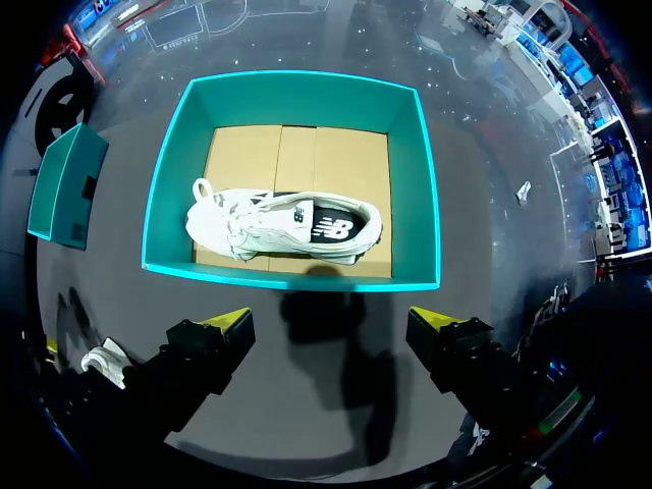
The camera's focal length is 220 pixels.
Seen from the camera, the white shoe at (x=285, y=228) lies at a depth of 252 mm.
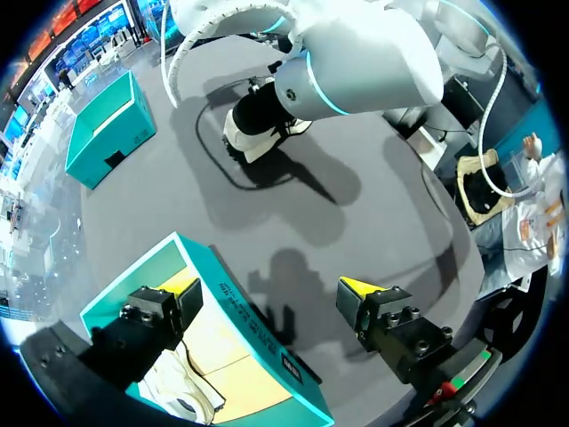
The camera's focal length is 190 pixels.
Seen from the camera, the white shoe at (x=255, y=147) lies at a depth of 384 mm.
